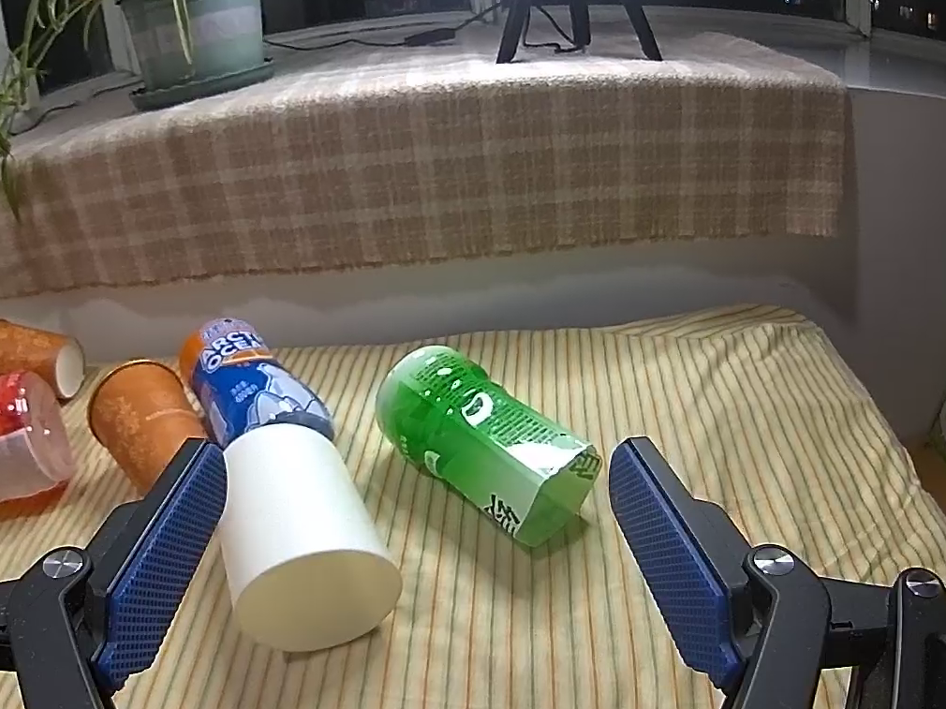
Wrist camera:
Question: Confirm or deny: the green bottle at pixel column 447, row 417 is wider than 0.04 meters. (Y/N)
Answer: Y

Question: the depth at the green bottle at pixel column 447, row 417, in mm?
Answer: About 284 millimeters

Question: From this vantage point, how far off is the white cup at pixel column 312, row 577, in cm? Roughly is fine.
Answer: About 20 centimeters

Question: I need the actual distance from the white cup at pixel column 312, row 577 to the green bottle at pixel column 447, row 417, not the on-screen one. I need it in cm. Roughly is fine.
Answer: About 11 centimeters

